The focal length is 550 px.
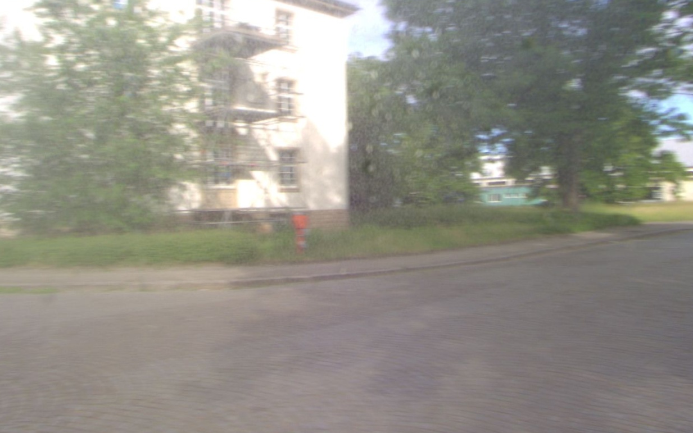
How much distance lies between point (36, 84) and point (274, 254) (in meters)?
8.88

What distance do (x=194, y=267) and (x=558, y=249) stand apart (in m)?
10.9

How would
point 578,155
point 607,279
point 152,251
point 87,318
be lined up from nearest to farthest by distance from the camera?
point 87,318, point 607,279, point 152,251, point 578,155

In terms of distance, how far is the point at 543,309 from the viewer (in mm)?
7539

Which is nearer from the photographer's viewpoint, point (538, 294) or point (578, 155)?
point (538, 294)

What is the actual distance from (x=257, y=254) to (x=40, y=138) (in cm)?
717

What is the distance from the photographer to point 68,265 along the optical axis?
43.1ft

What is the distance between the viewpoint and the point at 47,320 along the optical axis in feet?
24.4

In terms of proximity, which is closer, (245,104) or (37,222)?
(37,222)

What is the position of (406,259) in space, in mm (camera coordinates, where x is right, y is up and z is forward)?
(1528, -1060, 14303)

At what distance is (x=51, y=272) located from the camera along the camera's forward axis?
1268 cm

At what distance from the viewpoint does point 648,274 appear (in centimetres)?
1081

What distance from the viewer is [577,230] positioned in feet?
72.2

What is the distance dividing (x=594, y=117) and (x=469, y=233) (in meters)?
9.58

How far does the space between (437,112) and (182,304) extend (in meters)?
15.4

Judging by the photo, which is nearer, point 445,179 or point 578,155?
point 578,155

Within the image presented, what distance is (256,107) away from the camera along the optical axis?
89.2 feet

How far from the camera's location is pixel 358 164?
39342 millimetres

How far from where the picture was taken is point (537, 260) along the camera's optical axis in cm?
1378

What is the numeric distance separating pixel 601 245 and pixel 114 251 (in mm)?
14726

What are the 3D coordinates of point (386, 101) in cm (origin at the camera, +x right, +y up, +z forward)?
(166, 463, 2326)

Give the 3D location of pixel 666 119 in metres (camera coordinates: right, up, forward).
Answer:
(15.09, 4.41, 26.76)

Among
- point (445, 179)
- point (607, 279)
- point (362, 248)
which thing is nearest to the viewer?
point (607, 279)
